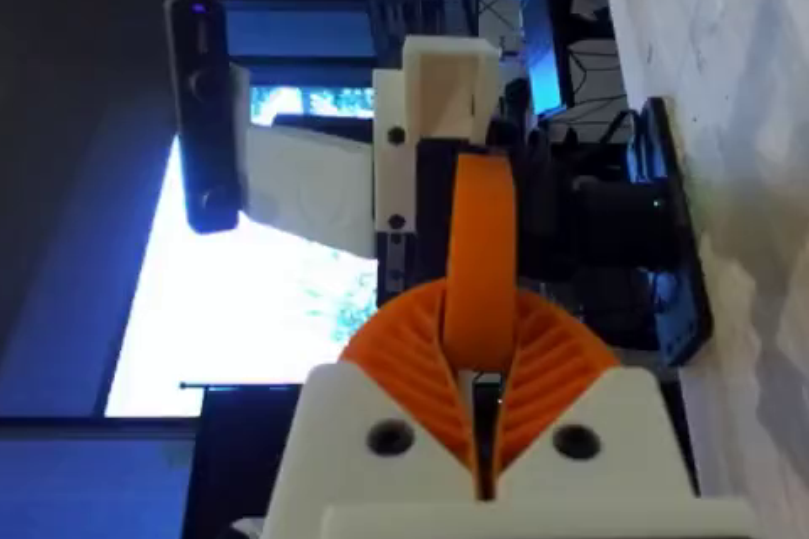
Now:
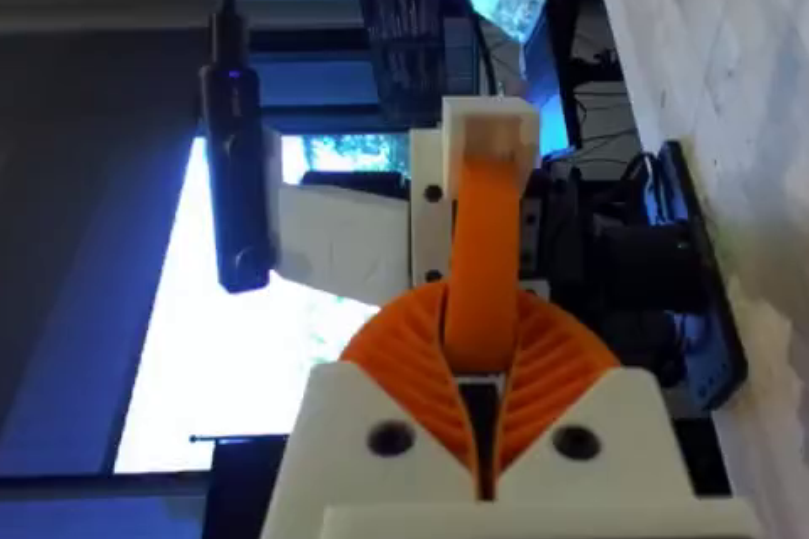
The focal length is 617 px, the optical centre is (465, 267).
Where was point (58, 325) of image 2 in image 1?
[49, 270]
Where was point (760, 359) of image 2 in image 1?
[725, 317]
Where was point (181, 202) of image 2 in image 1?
[173, 149]
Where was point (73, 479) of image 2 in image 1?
[65, 420]
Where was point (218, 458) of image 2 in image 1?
[207, 406]
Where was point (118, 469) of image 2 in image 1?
[110, 412]
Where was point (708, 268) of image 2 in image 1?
[682, 227]
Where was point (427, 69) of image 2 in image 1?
[425, 23]
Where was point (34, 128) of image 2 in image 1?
[23, 69]
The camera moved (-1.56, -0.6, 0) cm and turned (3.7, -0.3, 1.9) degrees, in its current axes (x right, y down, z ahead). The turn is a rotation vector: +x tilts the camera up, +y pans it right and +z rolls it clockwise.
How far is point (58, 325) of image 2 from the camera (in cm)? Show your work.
Same point in image 1: (49, 270)
Lens distortion: small
With the camera's turn undone = (49, 270) rotated by (-3.7, 0.3, -1.9) degrees = (53, 324)
Parallax in x = 53 − 58 = -5 px, too small to triangulate
Depth by eye ≈ 245.9 cm
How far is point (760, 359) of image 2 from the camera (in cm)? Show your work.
Same point in image 1: (725, 317)
Lens distortion: small
With the camera's turn undone = (725, 317) rotated by (-3.7, 0.3, -1.9) degrees = (733, 349)
Parallax in x = 733 − 760 = -27 px
Pixels from centre = 733 − 465 = 268 px
Depth = (focal length × move right − pixels from centre × move ahead) ÷ parallax = (617 × (-1.56) − 268 × 0) ÷ (-27) = (-962.52 − 0) ÷ (-27) = -962.52 ÷ (-27) = 35.6 cm
